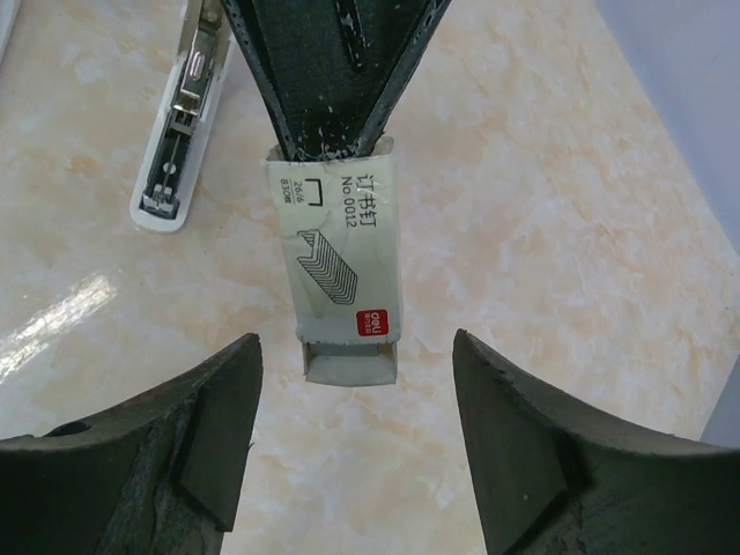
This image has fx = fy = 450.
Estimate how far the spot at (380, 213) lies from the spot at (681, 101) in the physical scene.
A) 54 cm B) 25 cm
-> A
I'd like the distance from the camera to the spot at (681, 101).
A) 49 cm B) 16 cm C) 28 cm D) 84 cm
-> A
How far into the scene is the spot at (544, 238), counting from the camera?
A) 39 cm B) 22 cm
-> A
